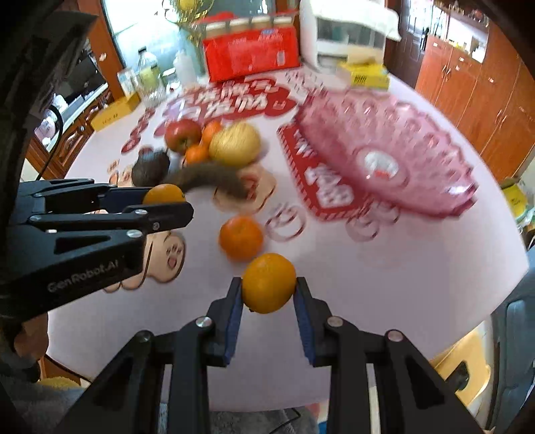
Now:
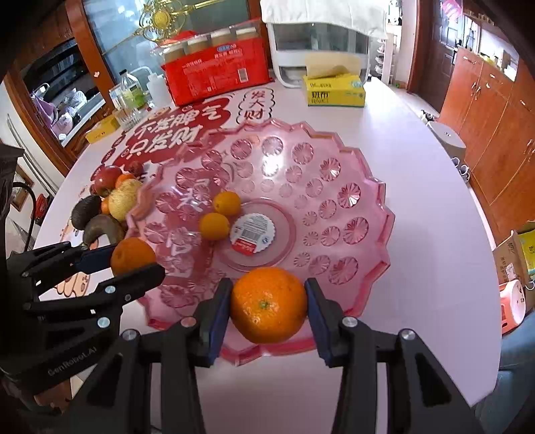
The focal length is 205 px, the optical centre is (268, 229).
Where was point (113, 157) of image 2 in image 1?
[149, 128]
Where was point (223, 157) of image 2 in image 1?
[338, 111]
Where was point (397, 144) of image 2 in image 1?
hidden
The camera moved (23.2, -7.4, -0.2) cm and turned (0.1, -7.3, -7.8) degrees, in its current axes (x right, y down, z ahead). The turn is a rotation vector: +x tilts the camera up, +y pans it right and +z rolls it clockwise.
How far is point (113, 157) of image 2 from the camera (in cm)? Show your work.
In image 1: (149, 128)
Lens distortion: too large to triangulate
Depth ≈ 41.8 cm
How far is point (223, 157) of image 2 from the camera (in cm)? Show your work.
In image 1: (338, 111)
Lens distortion: too large to triangulate
Depth ≈ 26.0 cm
